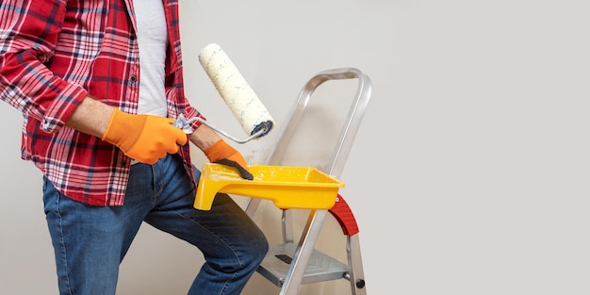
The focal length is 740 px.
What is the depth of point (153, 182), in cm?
177.2
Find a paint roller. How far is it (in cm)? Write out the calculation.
Pixel: (235, 94)
Edge pixels: (205, 46), (260, 136)
Span in the image = √((260 - 205)² + (136 - 46)²) = 105 px
Physical span ≈ 25.4 cm
Distance = focal length · physical span / span in the image = 740 · 25.4 / 105 = 179.0 cm
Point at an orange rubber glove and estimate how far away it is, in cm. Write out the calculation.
Pixel: (143, 136)
Edge pixels: (106, 129), (185, 143)
Span in the image = √((185 - 106)² + (143 - 129)²) = 80 px
Physical span ≈ 16.8 cm
Distance = focal length · physical span / span in the image = 740 · 16.8 / 80 = 155.4 cm
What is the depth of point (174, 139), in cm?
161.5
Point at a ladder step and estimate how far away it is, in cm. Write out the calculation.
Pixel: (312, 269)
Edge pixels: (262, 262), (349, 270)
Span in the image = √((349 - 262)² + (270 - 262)²) = 87 px
Physical span ≈ 25.2 cm
Distance = focal length · physical span / span in the image = 740 · 25.2 / 87 = 214.3 cm
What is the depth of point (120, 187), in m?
1.667
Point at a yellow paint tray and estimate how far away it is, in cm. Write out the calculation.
Pixel: (270, 186)
Edge pixels: (200, 182), (343, 186)
Span in the image = √((343 - 200)² + (186 - 182)²) = 143 px
Physical span ≈ 32.9 cm
Distance = focal length · physical span / span in the image = 740 · 32.9 / 143 = 170.3 cm
